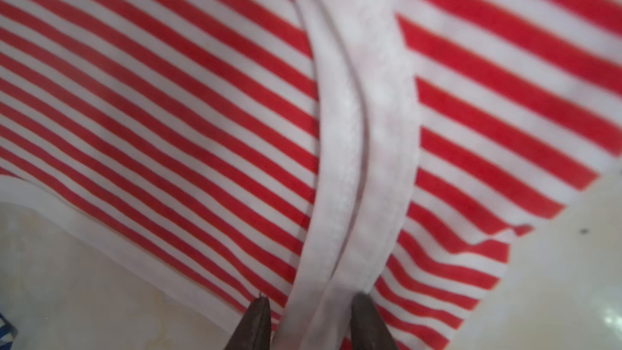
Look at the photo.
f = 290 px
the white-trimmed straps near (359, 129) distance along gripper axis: 1.4 centimetres
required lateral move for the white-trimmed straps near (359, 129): Right
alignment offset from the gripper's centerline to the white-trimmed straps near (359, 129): 1.6 centimetres to the right, 5.7 centimetres up
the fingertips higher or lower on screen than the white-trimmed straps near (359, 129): Lower
